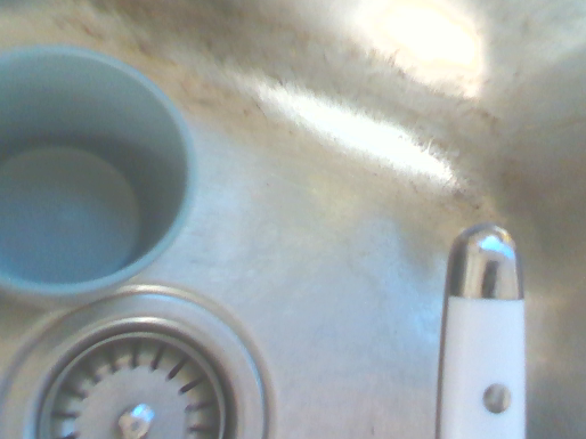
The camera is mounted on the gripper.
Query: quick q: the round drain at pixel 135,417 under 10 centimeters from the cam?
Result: No
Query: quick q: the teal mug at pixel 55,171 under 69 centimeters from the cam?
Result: Yes
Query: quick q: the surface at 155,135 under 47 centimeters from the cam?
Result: Yes
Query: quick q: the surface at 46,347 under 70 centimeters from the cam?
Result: Yes
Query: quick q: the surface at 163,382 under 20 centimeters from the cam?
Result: No
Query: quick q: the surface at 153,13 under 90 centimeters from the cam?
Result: Yes
